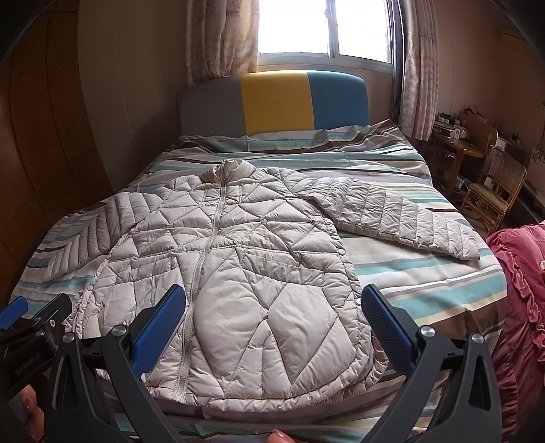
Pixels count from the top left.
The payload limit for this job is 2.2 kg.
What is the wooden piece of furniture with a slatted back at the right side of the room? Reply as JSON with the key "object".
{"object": "chair"}

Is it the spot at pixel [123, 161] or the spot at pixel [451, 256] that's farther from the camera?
the spot at pixel [123, 161]

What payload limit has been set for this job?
The payload limit is 2.2 kg.

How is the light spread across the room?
Bright window, dim corners

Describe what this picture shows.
A pale quilted jacket lies spread out on a striped bed in a bedroom, with black and blue gripper jaws reaching in from the bottom.

